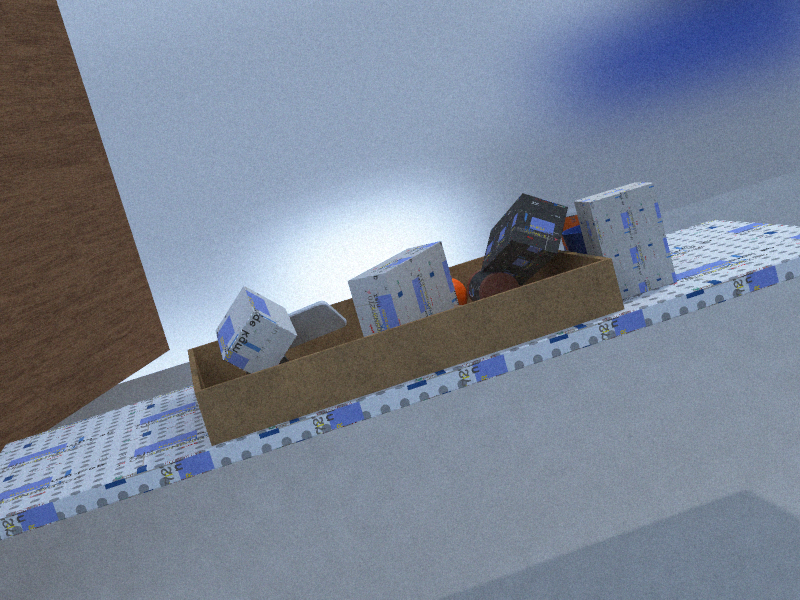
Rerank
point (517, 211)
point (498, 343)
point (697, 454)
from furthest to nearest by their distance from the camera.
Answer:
1. point (697, 454)
2. point (517, 211)
3. point (498, 343)

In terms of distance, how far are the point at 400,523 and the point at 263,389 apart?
1360 millimetres

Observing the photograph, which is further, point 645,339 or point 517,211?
point 645,339

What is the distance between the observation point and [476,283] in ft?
5.914

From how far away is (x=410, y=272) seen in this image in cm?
161.4

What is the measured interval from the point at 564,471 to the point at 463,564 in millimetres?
491

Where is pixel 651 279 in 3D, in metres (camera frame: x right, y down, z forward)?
(0.369, -0.030, 1.657)

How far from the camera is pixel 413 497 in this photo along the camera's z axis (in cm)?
293.1

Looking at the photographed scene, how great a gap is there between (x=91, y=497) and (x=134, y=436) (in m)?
0.234

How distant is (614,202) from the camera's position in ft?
5.361

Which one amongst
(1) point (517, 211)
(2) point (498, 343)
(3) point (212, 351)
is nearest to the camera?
(2) point (498, 343)

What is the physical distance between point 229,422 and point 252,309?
160 mm

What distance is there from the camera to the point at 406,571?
246.9cm

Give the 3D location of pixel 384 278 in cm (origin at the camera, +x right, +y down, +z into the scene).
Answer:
(-2.1, -2.9, 154.7)

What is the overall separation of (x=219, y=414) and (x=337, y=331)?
45.1 centimetres

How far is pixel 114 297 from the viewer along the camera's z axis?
20.547 feet

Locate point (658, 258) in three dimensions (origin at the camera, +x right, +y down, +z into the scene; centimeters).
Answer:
(37.9, -6.1, 165.5)

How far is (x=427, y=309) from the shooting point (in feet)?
5.382

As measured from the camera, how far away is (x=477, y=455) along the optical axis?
3.122 metres

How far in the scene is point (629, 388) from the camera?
10.939 ft

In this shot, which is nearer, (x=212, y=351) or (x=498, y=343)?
(x=498, y=343)

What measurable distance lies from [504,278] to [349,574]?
1.048 meters
